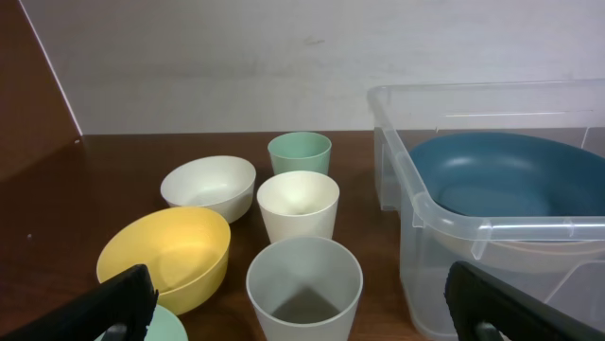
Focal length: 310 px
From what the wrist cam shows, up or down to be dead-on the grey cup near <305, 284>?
down

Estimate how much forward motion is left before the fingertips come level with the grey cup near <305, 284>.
around 119 millimetres

